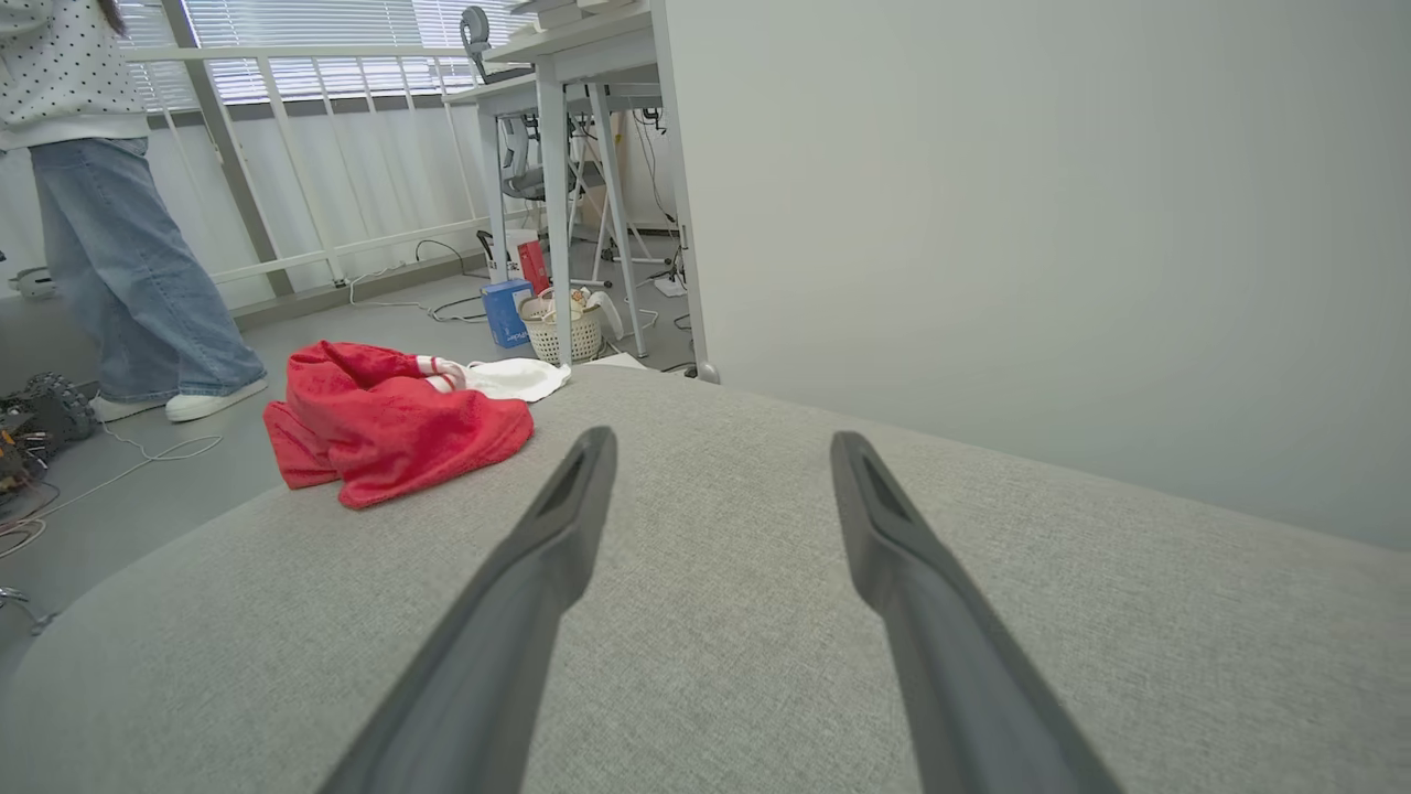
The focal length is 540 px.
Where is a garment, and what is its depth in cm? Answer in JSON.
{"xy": [386, 424], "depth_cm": 34.4}
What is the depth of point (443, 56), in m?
2.43
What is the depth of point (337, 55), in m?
2.16
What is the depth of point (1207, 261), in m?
0.37
